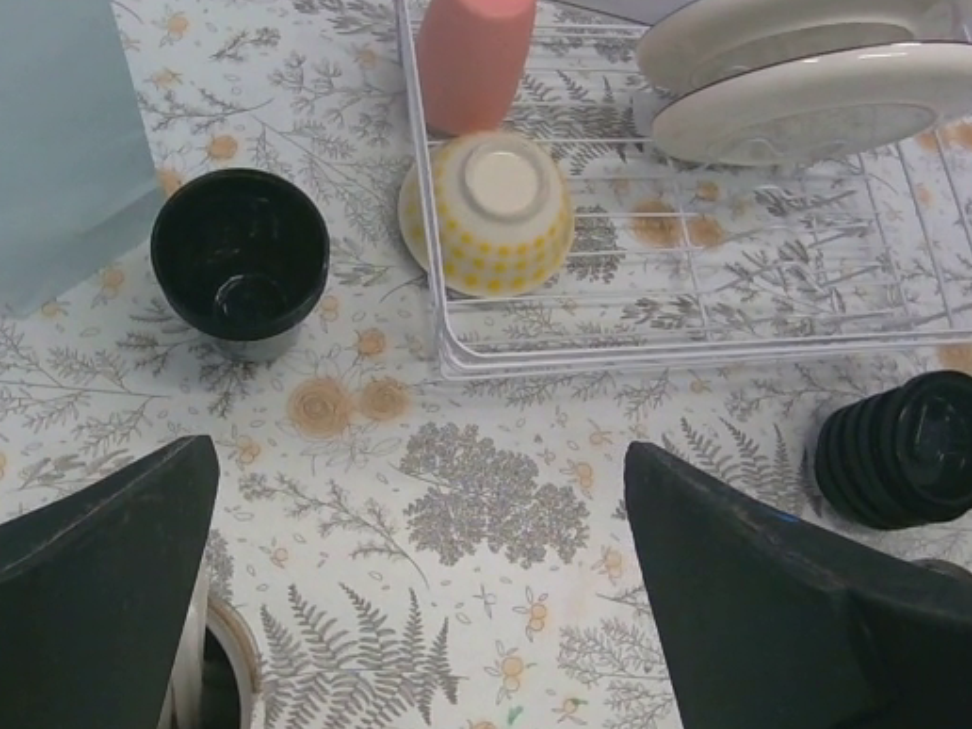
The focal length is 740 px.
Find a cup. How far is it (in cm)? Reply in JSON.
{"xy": [240, 240], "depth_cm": 43.2}
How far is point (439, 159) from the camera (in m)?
0.47
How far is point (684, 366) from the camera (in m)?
0.53
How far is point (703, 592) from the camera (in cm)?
10.9
